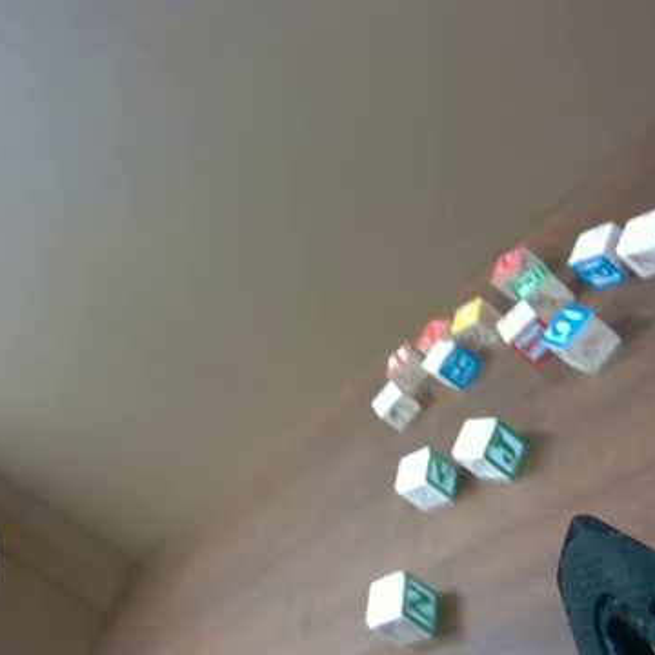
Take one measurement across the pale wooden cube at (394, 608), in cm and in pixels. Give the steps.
True span ≈ 4.4 cm
Opposite edges: (368, 608), (439, 608)
Apparent span = 439 - 368 = 71 px
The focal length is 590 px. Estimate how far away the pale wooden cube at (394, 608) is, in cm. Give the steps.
Distance = focal length · true span / apparent span = 590 · 4.4 / 71 = 36.6 cm
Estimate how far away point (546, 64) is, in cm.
50.5
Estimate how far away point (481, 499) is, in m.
0.398
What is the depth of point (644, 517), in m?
0.288
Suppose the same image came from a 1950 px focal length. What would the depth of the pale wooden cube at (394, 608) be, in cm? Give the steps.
Distance = focal length · true span / apparent span = 1950 · 4.4 / 71 = 120.8 cm
